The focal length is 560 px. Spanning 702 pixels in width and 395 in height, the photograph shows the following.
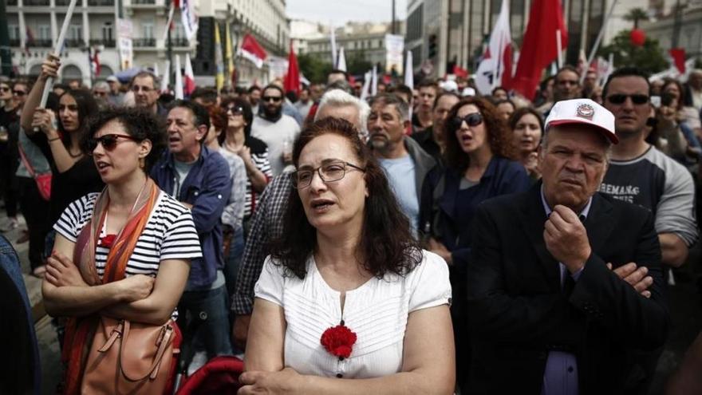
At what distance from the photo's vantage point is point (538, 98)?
35.7 ft

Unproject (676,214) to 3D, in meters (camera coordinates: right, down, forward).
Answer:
(1.72, 0.09, 2.94)

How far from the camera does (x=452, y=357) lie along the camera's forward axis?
1942 mm

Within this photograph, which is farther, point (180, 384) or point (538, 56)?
point (538, 56)

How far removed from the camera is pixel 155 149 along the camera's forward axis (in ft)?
10.1

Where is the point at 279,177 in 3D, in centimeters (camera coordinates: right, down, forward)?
(-38, -11, 298)

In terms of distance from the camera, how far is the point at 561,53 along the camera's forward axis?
734 cm

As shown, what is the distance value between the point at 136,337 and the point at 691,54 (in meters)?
73.6

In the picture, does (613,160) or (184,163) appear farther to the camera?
(184,163)

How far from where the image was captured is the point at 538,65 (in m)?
7.31

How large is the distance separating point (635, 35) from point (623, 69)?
20.9 m

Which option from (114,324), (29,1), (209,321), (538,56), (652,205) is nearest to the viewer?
(114,324)

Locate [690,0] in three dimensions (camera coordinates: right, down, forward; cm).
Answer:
(3989, -2316, 6525)

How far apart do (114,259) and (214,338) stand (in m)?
1.35

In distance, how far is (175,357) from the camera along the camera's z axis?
2631mm

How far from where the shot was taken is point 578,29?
204 ft

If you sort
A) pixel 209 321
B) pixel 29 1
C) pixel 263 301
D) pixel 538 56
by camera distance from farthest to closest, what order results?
pixel 29 1 → pixel 538 56 → pixel 209 321 → pixel 263 301

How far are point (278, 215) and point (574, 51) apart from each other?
67543mm

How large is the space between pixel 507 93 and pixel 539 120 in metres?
5.12

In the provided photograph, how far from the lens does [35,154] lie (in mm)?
4543

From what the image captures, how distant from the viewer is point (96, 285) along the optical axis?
2.56 metres

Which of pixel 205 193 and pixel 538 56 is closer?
pixel 205 193

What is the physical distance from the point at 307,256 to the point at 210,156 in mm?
1996
